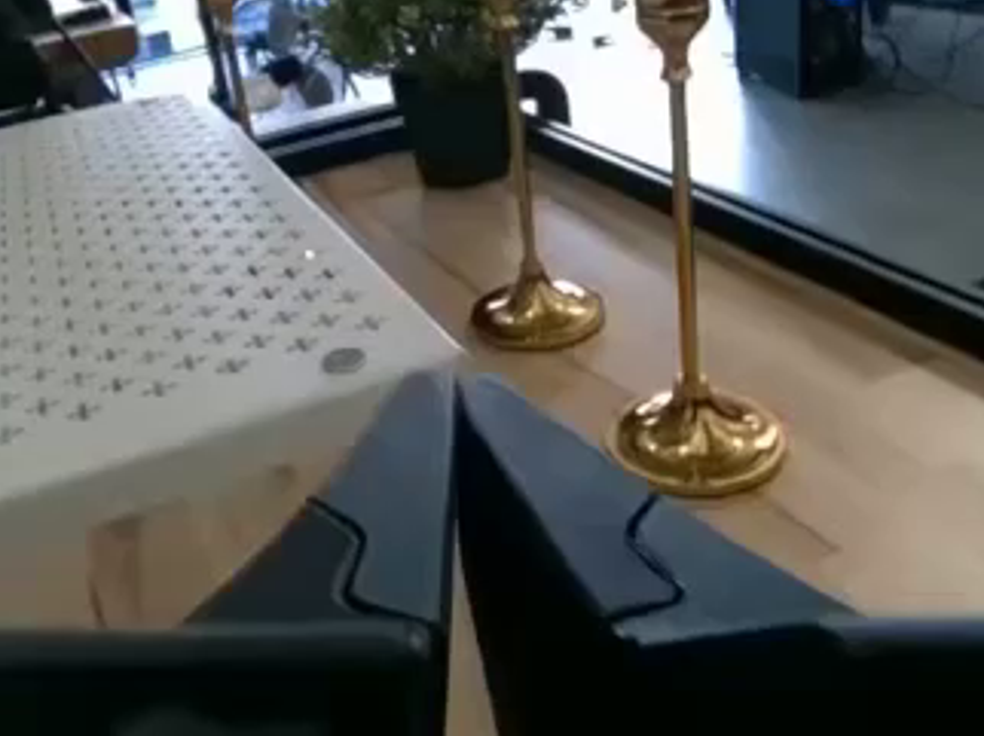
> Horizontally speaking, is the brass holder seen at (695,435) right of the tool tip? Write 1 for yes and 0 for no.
1
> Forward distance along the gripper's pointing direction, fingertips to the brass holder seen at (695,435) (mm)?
234 millimeters
